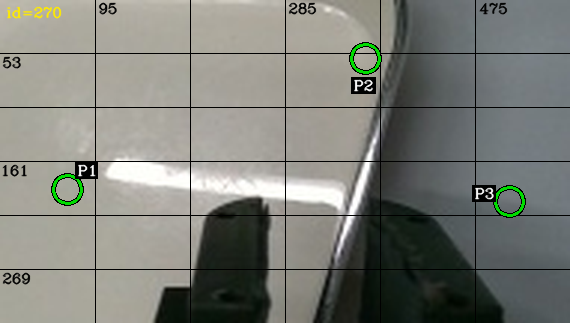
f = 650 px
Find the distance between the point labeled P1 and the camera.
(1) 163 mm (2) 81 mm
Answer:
(1)
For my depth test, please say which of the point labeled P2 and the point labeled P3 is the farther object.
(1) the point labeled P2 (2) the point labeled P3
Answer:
(1)
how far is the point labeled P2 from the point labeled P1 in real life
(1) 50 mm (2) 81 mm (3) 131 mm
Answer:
(2)
